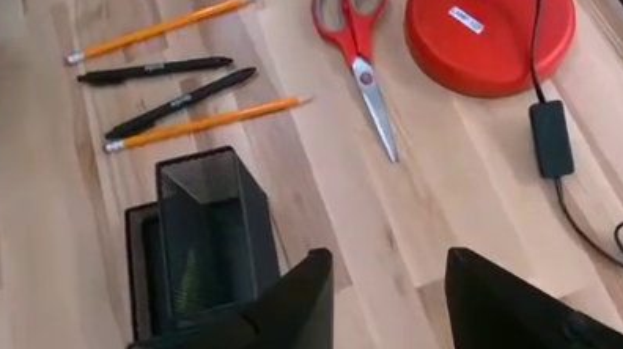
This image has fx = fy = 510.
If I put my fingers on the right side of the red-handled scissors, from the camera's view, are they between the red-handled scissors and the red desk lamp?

yes

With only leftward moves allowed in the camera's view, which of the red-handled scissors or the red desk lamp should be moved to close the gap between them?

the red desk lamp

